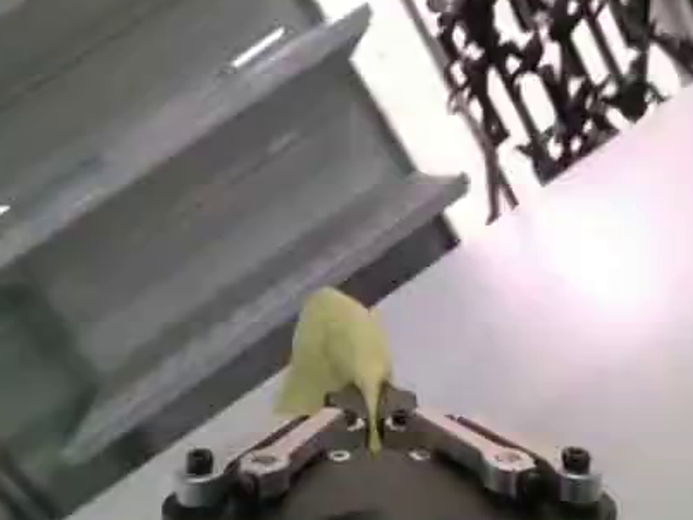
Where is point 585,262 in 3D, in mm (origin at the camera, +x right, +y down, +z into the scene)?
(179, 2, 429)

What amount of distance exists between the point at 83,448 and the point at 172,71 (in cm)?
84.9

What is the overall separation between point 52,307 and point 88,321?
0.09 meters

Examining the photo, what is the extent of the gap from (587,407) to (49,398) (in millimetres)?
1086

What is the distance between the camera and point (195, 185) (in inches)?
52.50

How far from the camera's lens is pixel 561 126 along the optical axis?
116.0 centimetres

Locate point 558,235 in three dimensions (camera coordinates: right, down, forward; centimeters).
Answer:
(18.3, -2.2, 49.5)

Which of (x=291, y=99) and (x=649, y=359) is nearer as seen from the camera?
(x=649, y=359)

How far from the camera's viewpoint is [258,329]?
3.434 ft

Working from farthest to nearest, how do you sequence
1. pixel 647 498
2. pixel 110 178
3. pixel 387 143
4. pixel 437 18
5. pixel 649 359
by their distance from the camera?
pixel 387 143, pixel 437 18, pixel 110 178, pixel 649 359, pixel 647 498

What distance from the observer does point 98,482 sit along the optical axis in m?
1.07

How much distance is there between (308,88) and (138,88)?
1.309 feet

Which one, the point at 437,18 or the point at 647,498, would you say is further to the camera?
the point at 437,18

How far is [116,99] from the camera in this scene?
4.284 ft

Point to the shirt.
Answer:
[337,350]

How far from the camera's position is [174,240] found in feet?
4.39

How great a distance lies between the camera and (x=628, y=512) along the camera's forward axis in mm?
234

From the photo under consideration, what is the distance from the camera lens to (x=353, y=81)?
1387mm
